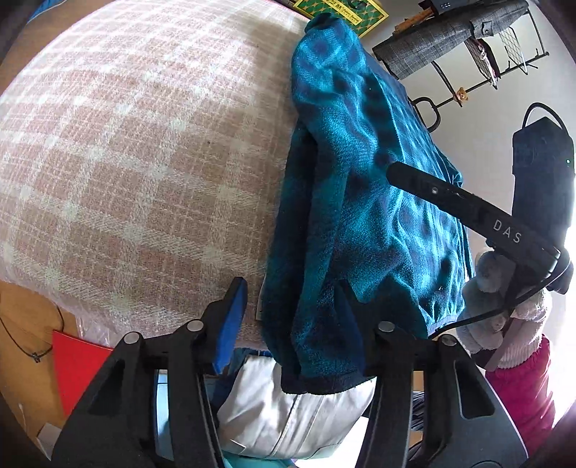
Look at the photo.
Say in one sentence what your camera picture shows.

A teal plaid garment lies along the edge of a surface with a pale checked cover, with black gripper fingers in front and a gloved hand holding another black device on the right.

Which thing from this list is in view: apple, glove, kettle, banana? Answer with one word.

Glove

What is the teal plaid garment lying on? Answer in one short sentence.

The teal plaid garment is lying on the checked cover, along its edge.

Can you see whether the teal plaid garment at [360, 180] or the pink checked cover at [144, 162] is farther from the camera? Answer in a sentence.

The farther one is the teal plaid garment.

Give me the range from the camera to the point at [120, 172]. Tell me briefly.

Maybe 9.8 centimeters.

